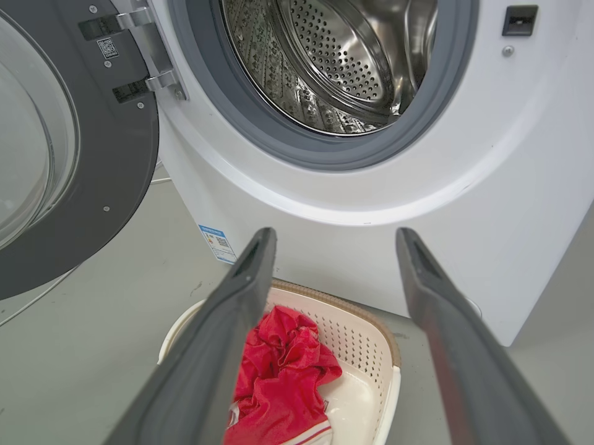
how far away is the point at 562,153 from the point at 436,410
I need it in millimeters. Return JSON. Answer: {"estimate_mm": 409}
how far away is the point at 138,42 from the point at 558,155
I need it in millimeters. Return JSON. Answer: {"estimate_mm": 489}
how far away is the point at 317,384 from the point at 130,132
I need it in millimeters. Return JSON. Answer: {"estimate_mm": 447}
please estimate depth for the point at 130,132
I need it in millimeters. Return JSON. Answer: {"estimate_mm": 427}
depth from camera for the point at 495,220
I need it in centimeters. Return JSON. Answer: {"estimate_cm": 32.1}
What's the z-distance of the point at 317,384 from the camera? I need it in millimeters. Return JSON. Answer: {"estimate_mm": 467}
